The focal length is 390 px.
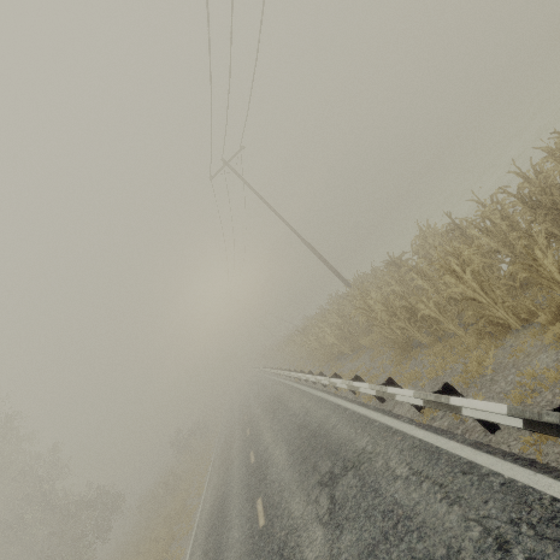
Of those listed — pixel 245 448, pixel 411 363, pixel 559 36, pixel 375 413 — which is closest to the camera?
pixel 375 413

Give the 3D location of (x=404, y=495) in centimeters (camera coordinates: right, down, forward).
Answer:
(177, 312, 545)

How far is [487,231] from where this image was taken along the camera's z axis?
8599 mm

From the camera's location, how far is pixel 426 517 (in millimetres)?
4745

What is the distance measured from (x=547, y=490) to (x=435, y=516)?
54.0 inches

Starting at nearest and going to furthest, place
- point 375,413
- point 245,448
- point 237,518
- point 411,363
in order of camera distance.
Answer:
1. point 375,413
2. point 411,363
3. point 237,518
4. point 245,448

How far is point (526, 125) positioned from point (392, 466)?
1126 inches

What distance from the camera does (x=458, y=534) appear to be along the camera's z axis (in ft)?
13.7

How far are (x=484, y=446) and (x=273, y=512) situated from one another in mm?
5657

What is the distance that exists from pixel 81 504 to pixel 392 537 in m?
28.0

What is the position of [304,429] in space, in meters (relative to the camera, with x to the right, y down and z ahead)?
(0.75, 4.89, 12.25)

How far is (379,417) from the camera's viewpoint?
838 cm

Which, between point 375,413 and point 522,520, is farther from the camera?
point 375,413

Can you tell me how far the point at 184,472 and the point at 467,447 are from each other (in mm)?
30716

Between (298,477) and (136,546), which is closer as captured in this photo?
(298,477)

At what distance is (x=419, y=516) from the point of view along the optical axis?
191 inches

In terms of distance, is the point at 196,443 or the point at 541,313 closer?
the point at 541,313

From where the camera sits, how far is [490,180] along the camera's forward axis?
2224 centimetres

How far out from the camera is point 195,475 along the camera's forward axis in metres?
27.6
